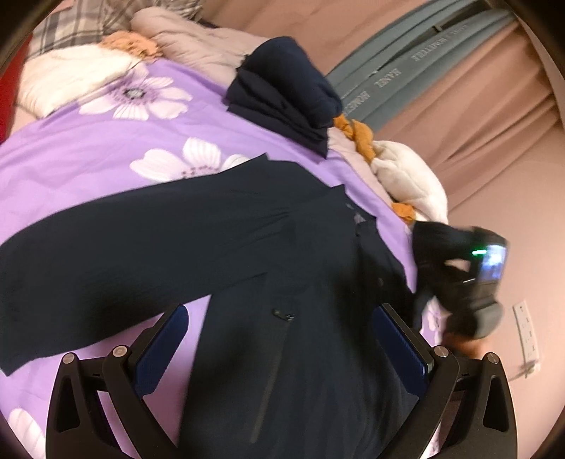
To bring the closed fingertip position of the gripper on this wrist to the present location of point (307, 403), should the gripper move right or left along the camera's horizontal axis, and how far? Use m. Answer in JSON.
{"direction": "right", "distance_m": 0.031}

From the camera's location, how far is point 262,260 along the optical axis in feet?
0.916

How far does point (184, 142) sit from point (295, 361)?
1.195 feet

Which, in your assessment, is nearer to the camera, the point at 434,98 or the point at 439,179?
the point at 434,98

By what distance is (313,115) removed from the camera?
469mm

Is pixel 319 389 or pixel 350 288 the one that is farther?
pixel 350 288

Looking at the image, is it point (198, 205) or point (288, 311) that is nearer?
point (198, 205)

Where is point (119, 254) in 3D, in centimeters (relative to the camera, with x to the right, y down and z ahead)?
(-15.3, 1.2, 16.3)

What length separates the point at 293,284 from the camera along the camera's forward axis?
300 millimetres

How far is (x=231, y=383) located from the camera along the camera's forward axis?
179mm

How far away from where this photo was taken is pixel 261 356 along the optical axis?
217 mm

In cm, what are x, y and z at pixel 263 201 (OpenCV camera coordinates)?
(-2.6, -6.0, 31.6)

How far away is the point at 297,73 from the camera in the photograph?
41.5cm

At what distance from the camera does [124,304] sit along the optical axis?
0.151m

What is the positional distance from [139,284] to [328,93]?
0.588 meters

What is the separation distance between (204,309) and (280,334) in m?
0.097

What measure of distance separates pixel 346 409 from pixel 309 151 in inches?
22.15

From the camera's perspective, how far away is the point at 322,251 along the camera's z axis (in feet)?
1.177

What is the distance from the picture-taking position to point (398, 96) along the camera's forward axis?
2.890 ft

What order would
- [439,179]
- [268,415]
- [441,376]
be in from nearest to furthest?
[441,376]
[268,415]
[439,179]

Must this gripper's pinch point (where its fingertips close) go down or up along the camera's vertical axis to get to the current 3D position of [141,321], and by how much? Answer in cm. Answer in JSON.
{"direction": "down", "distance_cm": 3.7}

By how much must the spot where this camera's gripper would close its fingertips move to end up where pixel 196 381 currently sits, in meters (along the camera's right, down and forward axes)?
(-0.079, 0.095, 0.030)

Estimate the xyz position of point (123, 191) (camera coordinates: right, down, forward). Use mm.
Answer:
(-180, -56, 194)

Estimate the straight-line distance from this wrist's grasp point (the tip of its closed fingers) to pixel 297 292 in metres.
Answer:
0.173

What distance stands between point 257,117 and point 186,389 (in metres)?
0.531

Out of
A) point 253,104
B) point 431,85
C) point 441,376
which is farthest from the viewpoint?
point 431,85

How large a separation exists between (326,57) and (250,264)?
120.2 cm
